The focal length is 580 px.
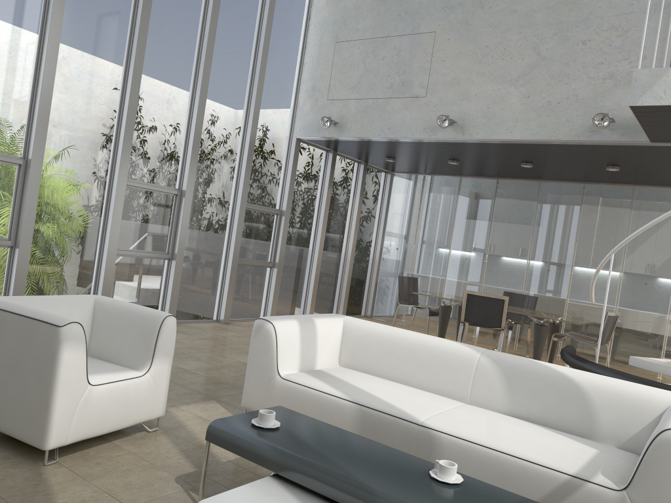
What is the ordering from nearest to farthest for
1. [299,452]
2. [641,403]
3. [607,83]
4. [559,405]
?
[299,452], [641,403], [559,405], [607,83]

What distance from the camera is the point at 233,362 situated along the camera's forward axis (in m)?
5.50

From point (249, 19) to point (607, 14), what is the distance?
4.24 metres

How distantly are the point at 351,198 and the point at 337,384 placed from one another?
649 centimetres

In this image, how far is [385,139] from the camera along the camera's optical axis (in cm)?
753

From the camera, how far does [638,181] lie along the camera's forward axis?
7942 millimetres

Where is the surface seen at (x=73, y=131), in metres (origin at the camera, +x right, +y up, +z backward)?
(-2.62, 1.20, -5.80)

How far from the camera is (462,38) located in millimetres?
6966

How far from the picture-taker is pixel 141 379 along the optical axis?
10.6 feet

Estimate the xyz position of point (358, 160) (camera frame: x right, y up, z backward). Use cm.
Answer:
(39, 153, -982)

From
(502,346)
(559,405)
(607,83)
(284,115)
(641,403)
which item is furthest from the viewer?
(284,115)

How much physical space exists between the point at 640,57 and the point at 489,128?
211cm

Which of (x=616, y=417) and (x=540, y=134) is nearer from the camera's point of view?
(x=616, y=417)

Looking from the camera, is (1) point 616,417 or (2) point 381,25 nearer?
(1) point 616,417

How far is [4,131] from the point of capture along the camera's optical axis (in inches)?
208

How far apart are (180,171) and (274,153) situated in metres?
1.68

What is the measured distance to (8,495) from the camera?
8.04 feet

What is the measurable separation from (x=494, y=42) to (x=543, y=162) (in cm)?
173

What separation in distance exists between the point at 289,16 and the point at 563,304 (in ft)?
18.9

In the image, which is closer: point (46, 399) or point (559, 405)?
point (46, 399)

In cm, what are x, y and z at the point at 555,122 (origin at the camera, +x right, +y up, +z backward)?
(237, 139, -625)

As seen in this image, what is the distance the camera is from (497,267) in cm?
932

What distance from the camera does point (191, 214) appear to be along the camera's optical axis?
714 centimetres
